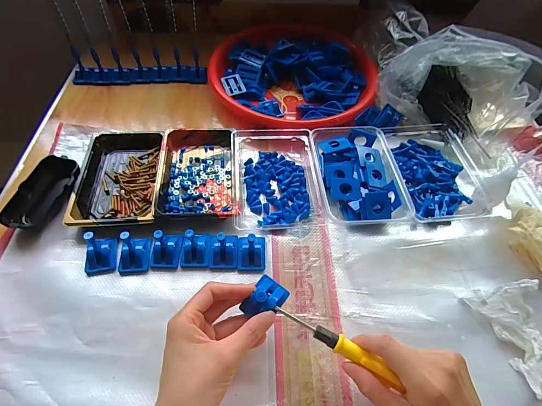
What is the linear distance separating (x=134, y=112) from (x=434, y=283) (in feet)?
1.739

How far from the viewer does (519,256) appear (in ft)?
1.282

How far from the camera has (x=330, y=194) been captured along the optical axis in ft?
1.390

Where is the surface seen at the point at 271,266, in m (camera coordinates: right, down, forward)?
(0.001, 0.078, 0.375)

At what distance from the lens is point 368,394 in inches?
10.52

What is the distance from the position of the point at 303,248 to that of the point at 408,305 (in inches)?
5.44

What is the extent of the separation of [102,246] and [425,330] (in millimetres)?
384

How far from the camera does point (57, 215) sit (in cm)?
40.2

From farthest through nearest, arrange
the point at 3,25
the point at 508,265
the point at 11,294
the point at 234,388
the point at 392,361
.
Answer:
the point at 3,25 → the point at 508,265 → the point at 11,294 → the point at 234,388 → the point at 392,361

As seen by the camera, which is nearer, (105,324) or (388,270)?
(105,324)

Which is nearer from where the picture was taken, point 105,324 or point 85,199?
point 105,324

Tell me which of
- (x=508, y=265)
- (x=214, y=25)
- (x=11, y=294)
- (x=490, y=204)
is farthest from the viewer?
(x=214, y=25)

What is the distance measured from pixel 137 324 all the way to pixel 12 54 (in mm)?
1286

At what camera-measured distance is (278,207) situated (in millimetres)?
422

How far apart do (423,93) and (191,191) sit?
40.5 cm

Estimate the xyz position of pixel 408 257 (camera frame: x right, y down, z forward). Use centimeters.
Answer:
(17.4, 6.9, 38.8)

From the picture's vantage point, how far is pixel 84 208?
0.411 m

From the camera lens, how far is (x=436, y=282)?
37.5cm

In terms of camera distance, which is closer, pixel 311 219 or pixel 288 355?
pixel 288 355

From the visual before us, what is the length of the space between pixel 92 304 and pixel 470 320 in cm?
42.3

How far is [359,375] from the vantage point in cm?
27.3

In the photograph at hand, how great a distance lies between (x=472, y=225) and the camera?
0.419 meters

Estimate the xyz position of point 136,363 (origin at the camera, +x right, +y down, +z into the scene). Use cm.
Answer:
(-13.7, 16.3, 31.2)
